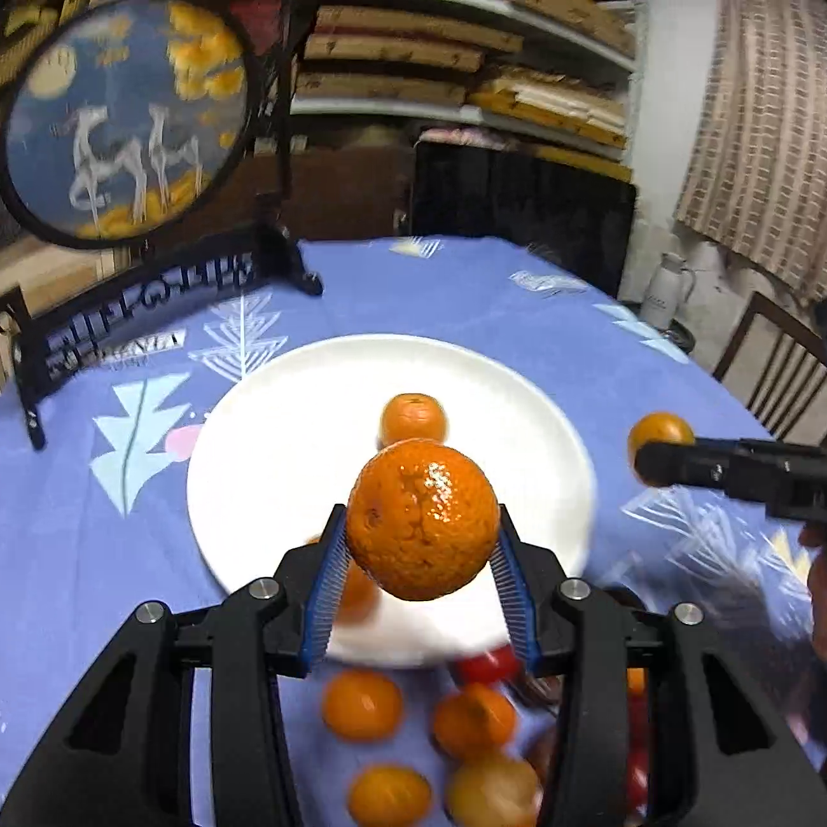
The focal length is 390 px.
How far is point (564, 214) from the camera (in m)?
1.249
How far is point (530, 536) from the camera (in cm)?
22.9
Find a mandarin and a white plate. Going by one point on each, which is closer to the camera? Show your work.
Mandarin: pixel (422, 515), depth ≈ 9.1 cm
White plate: pixel (284, 446), depth ≈ 26.4 cm
Depths: 9.1 < 26.4
Closer to the camera: mandarin
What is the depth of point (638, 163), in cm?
124.8
